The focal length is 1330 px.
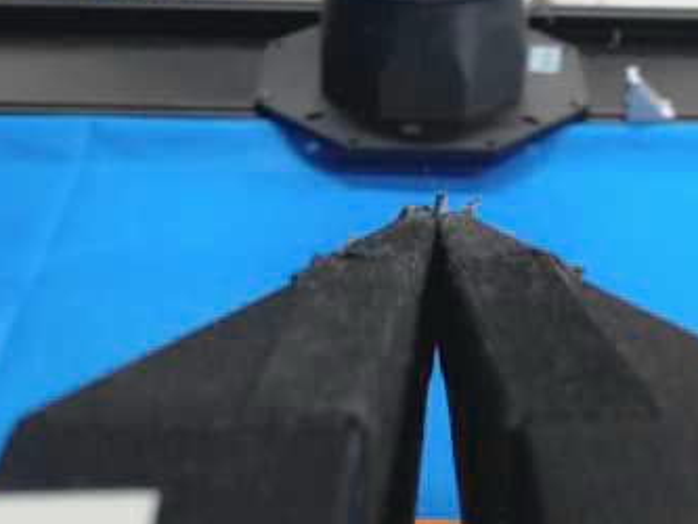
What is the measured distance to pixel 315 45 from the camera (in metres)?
0.82

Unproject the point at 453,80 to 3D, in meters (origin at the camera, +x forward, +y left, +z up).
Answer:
(0.712, -0.056, 0.098)

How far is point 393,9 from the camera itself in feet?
2.27

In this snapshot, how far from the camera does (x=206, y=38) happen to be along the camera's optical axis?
2.838 ft

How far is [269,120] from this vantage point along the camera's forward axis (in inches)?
30.56

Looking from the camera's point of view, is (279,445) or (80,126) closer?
(279,445)

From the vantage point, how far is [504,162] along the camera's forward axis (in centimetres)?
74.0

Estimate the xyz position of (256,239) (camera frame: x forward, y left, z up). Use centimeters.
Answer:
(68.8, 4.7, 1.1)

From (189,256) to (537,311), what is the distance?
0.58 m

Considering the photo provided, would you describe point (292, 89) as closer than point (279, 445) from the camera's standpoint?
No

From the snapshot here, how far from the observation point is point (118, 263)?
0.67 meters

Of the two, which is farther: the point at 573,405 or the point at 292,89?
the point at 292,89

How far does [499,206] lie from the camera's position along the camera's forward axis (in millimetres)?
707

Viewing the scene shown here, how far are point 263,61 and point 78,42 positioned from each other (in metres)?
0.13

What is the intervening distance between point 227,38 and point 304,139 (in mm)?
135

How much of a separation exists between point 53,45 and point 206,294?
0.28 metres

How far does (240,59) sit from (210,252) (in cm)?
20.0

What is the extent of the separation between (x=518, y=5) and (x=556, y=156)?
90 millimetres

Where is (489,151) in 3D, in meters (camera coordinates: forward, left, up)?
(0.714, -0.076, 0.059)

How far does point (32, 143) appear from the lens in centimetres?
77.9

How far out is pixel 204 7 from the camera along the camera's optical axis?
87.0 centimetres
